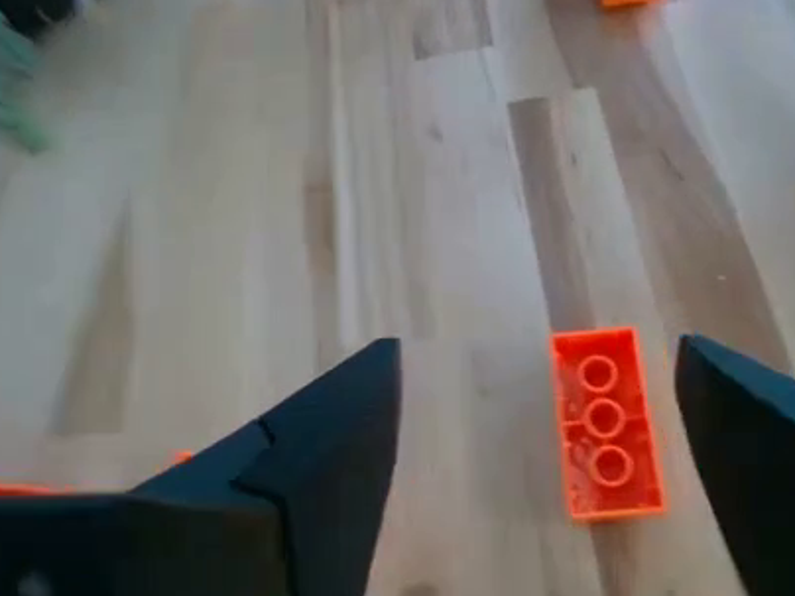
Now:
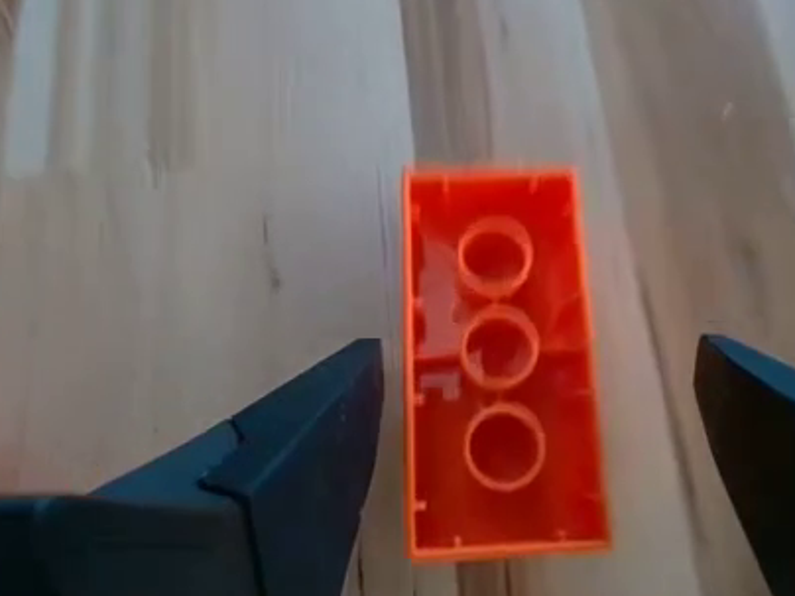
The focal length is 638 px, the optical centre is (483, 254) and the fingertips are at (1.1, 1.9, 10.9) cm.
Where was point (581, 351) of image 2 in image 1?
[644, 418]
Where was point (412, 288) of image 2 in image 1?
[558, 392]
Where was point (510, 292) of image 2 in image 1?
[607, 391]
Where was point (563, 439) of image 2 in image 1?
[640, 462]
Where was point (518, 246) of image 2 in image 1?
[609, 368]
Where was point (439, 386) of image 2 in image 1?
[578, 437]
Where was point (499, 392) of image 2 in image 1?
[606, 439]
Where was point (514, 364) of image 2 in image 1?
[611, 426]
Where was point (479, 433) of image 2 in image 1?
[599, 459]
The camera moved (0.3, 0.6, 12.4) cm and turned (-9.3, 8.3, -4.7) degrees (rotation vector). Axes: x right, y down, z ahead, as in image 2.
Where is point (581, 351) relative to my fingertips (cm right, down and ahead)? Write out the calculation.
In image 1: (644, 418)
Lens distortion: small
Corrected for the turn = (644, 418) rotated by (9.3, -8.3, 4.7) degrees = (536, 317)
Parallax in x = 536 − 581 = -45 px
Pixels from centre = 536 − 483 = 53 px
Depth = (focal length × move right − pixels from centre × move ahead) / parallax = (638 × 0.3 − 53 × 12.4) / (-45) = (191.4 − 657.2) / (-45) = -465.8 / (-45) = 10.4 cm
Right of the camera = (x − centre x) × depth / focal length = (581 − 483) × 10.4 / 638 = 1.6 cm
Down from the camera = (y − centre y) × depth / focal length = (351 − 254) × 10.4 / 638 = 1.6 cm
From the fingertips = (right, down, depth) − fingertips = (1.6, 1.6, 10.4) − (1.1, 1.9, 10.9) = (0.5, -0.3, -0.5) cm
Is that point where the fingertips would close? yes
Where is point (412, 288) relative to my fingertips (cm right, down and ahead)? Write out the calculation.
In image 1: (558, 392)
Lens distortion: small
Corrected for the turn = (558, 392) rotated by (9.3, -8.3, 4.7) degrees = (457, 288)
Parallax in x = 457 − 412 = 45 px
Pixels from centre = 457 − 483 = -26 px
Depth = (focal length × move right − pixels from centre × move ahead) / parallax = (638 × 0.3 − (-26) × 12.4) / 45 = (191.4 − (-322.4)) / 45 = 513.8 / 45 = 11.4 cm
Right of the camera = (x − centre x) × depth / focal length = (412 − 483) × 11.4 / 638 = -1.3 cm
Down from the camera = (y − centre y) × depth / focal length = (288 − 254) × 11.4 / 638 = 0.6 cm
From the fingertips = (right, down, depth) − fingertips = (-1.3, 0.6, 11.4) − (1.1, 1.9, 10.9) = (-2.4, -1.3, 0.5) cm
Is that point where the fingertips would close? maybe
